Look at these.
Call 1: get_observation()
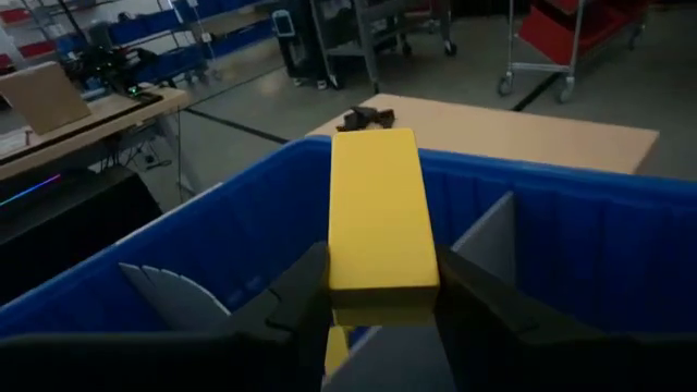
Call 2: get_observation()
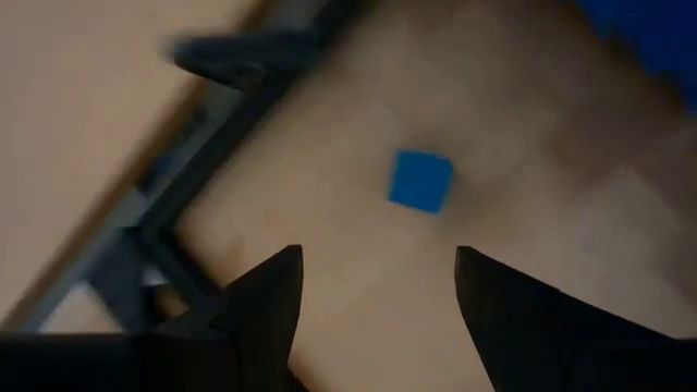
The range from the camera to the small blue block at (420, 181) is 0.200 m.
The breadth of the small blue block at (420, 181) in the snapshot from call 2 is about 0.032 m.
